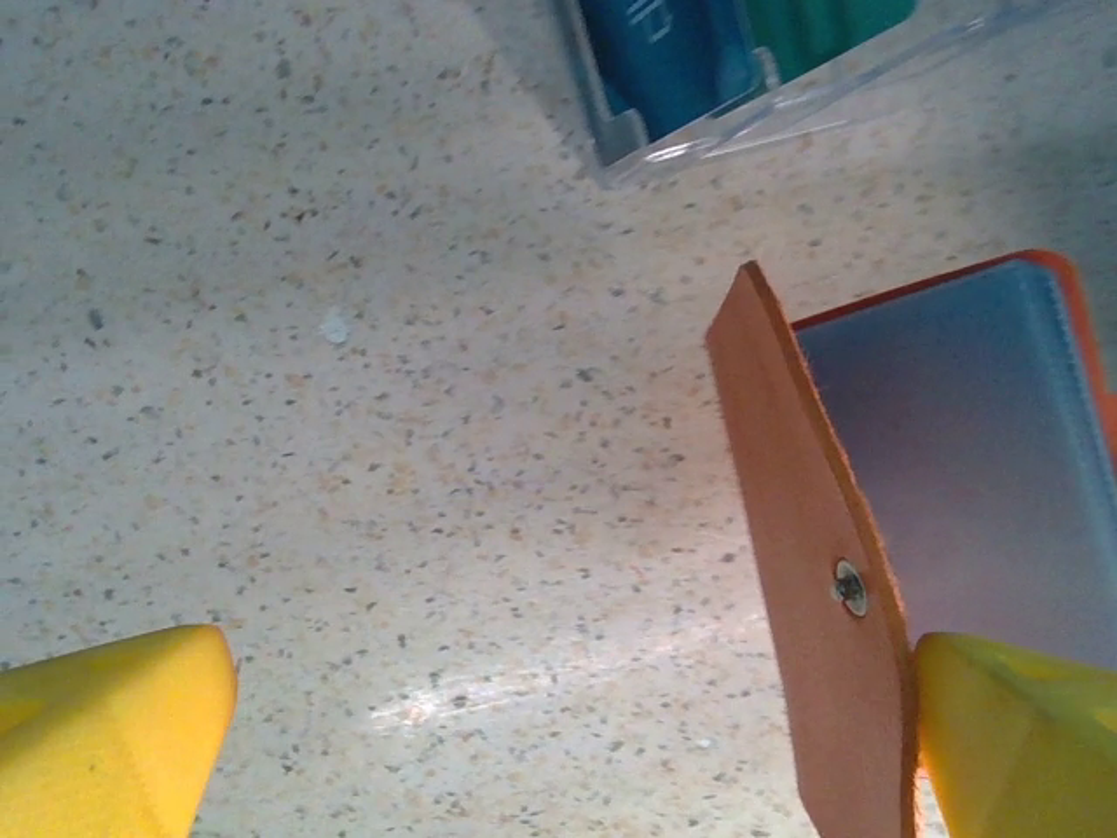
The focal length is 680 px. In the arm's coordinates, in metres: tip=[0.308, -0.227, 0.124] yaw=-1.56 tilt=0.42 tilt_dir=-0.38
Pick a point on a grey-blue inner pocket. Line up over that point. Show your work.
Grey-blue inner pocket: pixel (978, 473)
Where the gripper would land: (507, 499)
Offset right in the image: about 0.082 m
Offset up in the image: about 0.020 m
Image right, in the arm's axes = (cos(yaw), sin(yaw)) = (cos(-1.56), sin(-1.56)) = (0.011, -1.000)
Image up, in the arm's axes = (-sin(yaw), cos(yaw)) = (1.000, 0.011)
Move = offset right * image right + offset up * image up = 0.082 * (0.011, -1.000) + 0.020 * (1.000, 0.011) = (0.021, -0.082) m
Goal = tip + move = (0.308, -0.227) + (0.021, -0.082) = (0.329, -0.309) m
Distance to move = sqrt(0.021^2 + (-0.082)^2) = 0.085 m
Lined up before the move (within 0.02 m)? 0.085 >= 0.02, so no
